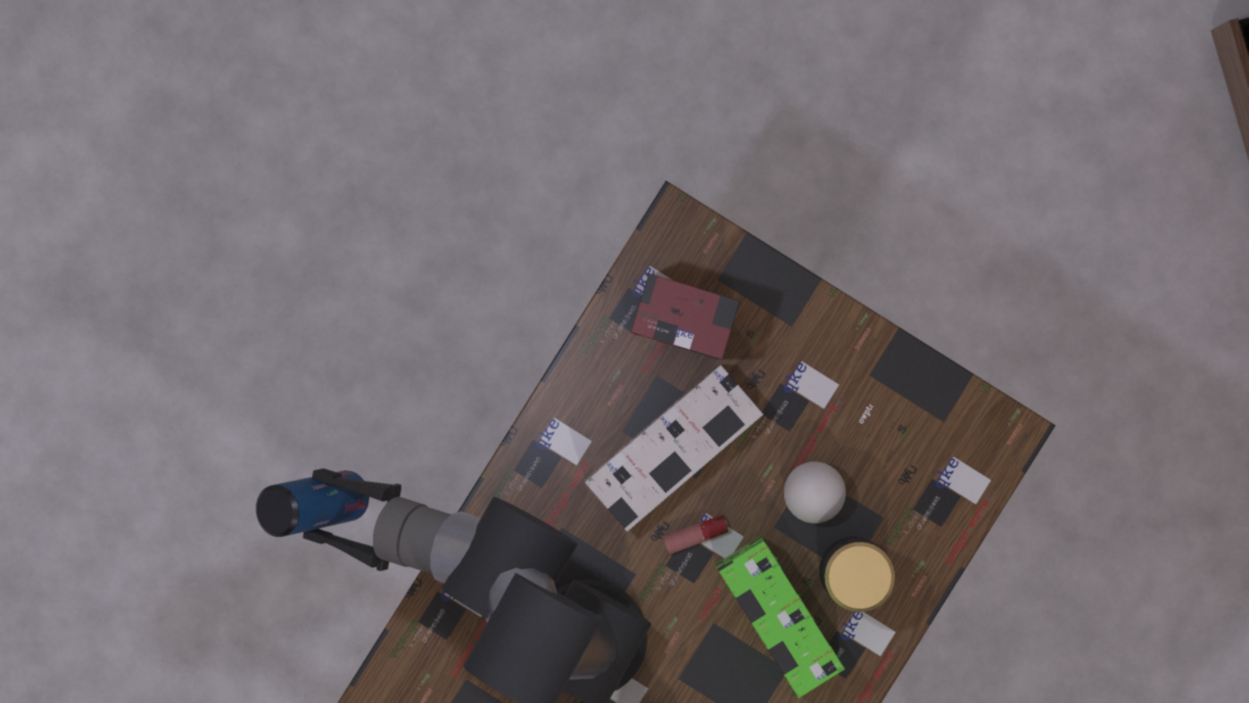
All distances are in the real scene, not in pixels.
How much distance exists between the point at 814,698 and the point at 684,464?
304 mm

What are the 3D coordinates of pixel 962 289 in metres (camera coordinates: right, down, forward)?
(0.452, -0.083, 4.410)

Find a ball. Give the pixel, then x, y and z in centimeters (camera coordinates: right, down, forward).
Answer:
(814, 492), at (20.4, 15.0, 352.7)

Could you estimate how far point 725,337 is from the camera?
342.8 centimetres

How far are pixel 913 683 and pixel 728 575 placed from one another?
96.8 centimetres

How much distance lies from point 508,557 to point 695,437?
1.273ft

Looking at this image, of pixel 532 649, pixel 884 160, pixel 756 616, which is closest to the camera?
pixel 532 649

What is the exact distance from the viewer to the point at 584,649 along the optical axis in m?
3.19

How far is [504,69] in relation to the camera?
4.41 m

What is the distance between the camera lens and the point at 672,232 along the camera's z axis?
11.791ft

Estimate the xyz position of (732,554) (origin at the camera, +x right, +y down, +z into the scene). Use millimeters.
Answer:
(118, 220, 3576)

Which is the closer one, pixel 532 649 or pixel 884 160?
pixel 532 649

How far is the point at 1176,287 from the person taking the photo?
14.470 ft

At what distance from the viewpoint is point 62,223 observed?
441.0 centimetres

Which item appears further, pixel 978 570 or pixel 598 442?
pixel 978 570

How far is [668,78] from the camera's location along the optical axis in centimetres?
441.0

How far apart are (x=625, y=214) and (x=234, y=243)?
1.724ft

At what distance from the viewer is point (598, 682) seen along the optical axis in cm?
346.0

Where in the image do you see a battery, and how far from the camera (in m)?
[696, 534], 3.573 m
